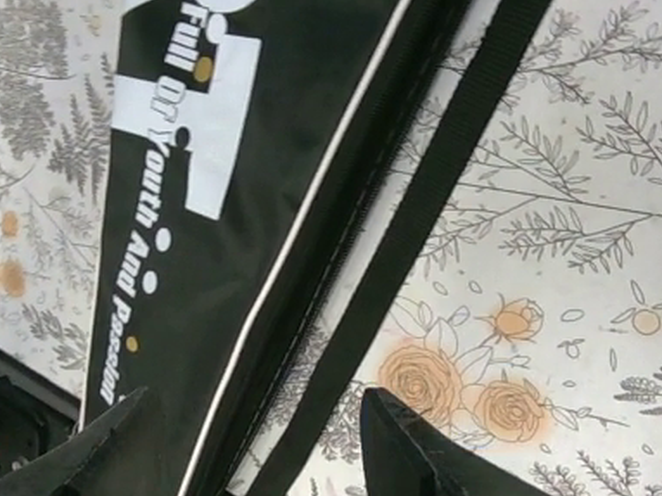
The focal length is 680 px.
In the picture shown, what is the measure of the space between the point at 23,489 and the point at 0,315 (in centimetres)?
45.2

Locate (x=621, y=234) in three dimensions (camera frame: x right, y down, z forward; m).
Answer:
(0.105, -0.004, 0.258)

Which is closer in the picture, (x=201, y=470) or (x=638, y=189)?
(x=638, y=189)

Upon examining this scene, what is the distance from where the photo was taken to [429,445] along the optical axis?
0.106 meters

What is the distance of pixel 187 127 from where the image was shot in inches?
13.02

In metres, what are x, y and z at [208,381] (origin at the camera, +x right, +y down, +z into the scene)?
(-0.061, 0.066, 0.330)

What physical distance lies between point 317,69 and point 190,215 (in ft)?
0.304

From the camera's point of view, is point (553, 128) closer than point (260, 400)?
Yes

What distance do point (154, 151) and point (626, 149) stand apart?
216 mm

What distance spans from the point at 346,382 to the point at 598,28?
18.0 centimetres

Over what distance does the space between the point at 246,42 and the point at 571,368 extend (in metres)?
0.198

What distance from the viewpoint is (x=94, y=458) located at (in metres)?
0.094

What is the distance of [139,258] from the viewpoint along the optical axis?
14.08 inches

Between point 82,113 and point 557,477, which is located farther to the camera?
point 82,113

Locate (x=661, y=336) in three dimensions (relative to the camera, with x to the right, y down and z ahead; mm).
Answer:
(119, 32, 254)

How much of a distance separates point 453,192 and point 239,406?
0.147 meters

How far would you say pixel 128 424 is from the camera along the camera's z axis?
11.3 cm

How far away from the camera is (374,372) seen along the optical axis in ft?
1.042

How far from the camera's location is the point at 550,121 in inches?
10.55

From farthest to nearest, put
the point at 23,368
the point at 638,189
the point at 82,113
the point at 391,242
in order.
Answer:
the point at 23,368 → the point at 82,113 → the point at 391,242 → the point at 638,189

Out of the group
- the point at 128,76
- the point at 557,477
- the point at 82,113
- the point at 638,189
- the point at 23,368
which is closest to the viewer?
the point at 638,189

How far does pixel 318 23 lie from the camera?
0.293 meters

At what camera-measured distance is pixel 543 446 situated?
279 mm
